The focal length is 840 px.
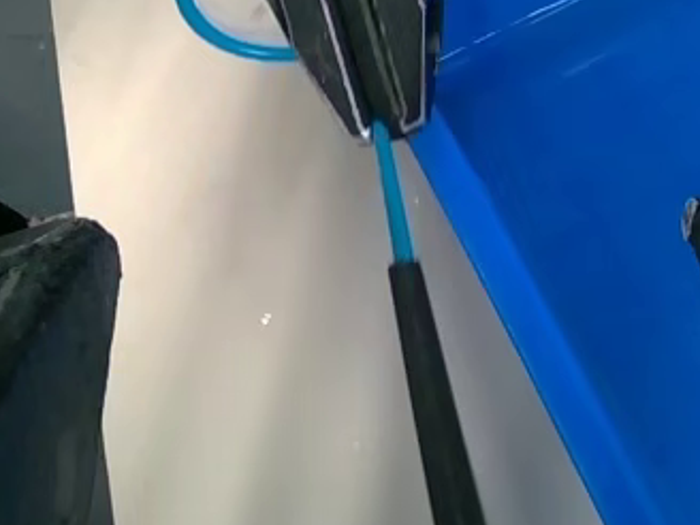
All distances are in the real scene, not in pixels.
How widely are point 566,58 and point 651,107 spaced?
0.033 meters

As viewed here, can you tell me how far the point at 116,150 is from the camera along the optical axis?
1.143ft

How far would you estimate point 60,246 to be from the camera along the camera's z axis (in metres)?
0.084

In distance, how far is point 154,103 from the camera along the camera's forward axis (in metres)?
0.354

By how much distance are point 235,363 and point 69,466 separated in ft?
0.678

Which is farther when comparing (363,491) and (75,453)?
(363,491)

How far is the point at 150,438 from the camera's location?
0.936ft

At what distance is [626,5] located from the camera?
0.878 ft

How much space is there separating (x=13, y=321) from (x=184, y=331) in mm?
231

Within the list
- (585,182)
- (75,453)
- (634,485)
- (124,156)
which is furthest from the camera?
(124,156)

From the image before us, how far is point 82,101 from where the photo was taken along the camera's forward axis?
37.0cm

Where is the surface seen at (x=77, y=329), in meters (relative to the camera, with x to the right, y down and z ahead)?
(-0.027, 0.006, 0.083)

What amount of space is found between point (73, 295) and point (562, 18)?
0.229 meters

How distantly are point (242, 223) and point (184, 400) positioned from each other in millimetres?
66

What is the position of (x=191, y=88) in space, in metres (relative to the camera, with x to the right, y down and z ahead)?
(-0.068, -0.074, 0.350)

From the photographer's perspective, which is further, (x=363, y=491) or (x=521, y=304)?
(x=363, y=491)

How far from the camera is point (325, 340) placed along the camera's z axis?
0.279 m

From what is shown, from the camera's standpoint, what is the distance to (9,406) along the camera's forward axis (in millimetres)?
66

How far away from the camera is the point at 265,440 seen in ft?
0.893

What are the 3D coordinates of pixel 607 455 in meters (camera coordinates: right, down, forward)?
(0.050, 0.037, 0.168)

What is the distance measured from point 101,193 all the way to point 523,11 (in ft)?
0.599

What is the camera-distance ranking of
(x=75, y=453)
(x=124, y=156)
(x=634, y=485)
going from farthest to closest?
(x=124, y=156)
(x=634, y=485)
(x=75, y=453)
